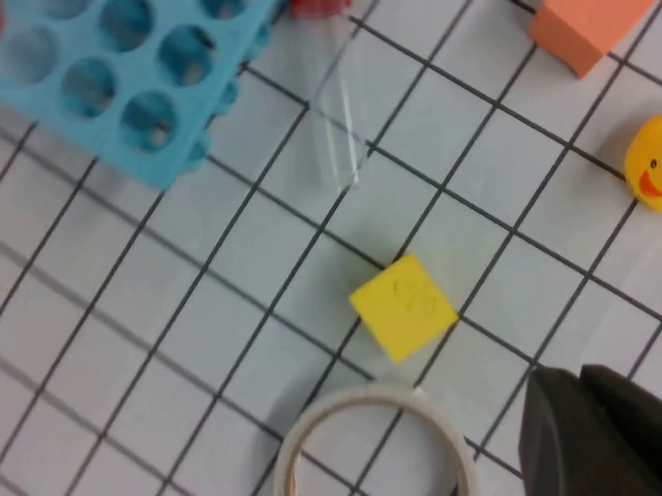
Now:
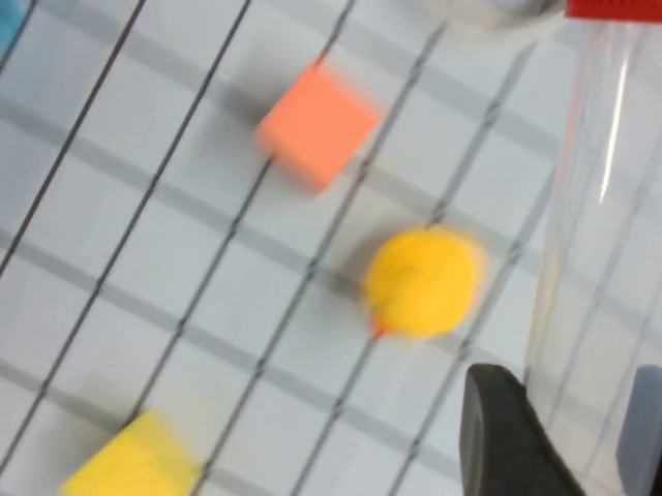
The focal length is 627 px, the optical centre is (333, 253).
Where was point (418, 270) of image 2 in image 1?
out of view
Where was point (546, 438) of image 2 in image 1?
on the gripper
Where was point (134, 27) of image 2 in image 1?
out of view
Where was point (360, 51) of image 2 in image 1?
out of view
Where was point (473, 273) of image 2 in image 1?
out of view
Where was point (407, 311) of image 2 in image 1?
out of view
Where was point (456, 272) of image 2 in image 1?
out of view
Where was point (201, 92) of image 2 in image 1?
out of view
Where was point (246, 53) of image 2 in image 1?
out of view
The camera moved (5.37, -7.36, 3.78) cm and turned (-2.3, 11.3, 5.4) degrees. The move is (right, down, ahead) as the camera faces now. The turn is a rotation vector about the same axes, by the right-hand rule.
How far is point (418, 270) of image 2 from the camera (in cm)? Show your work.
In image 1: out of view, so can't triangulate
Depth ≈ 26.7 cm
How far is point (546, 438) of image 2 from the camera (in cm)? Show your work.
In image 1: it moves with the camera, so can't triangulate
Depth ≈ 8.7 cm
